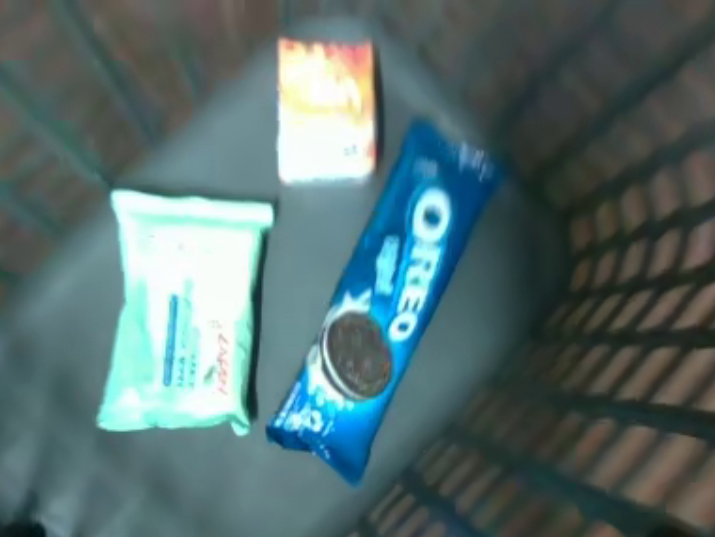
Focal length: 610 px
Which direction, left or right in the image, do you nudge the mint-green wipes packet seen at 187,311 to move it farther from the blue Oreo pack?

Left

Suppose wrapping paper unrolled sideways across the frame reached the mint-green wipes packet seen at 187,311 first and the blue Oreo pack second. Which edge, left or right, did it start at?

Left

